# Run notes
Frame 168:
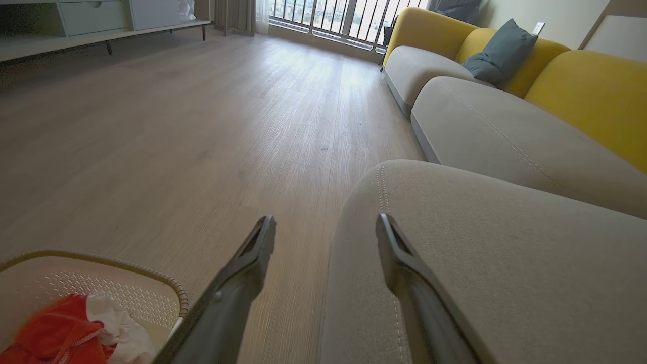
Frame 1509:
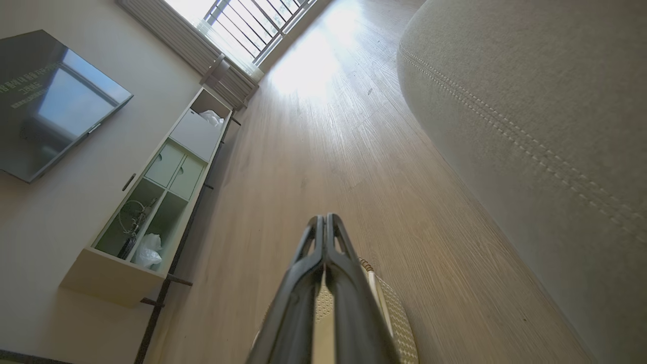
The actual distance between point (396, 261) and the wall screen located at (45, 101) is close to 2.146 meters.
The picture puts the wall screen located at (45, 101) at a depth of 1.440 meters.
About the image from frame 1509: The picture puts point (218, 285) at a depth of 1.109 meters.
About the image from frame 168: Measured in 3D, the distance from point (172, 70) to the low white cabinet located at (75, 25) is 0.470 meters.
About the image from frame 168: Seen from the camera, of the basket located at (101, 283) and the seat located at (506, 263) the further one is the basket.
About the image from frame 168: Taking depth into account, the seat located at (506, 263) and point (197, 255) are 0.591 meters apart.
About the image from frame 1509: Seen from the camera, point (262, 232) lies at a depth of 1.091 meters.
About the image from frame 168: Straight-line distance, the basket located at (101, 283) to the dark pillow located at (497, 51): 2.002 meters.
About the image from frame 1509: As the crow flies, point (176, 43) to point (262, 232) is 2.879 meters.
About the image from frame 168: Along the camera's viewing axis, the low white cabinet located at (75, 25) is 1.042 meters out.
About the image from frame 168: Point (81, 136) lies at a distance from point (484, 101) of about 1.476 meters.
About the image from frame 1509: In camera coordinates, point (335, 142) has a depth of 1.071 meters.
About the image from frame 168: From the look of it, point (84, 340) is 0.341 meters from the camera.
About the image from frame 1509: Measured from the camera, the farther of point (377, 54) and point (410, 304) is point (377, 54).
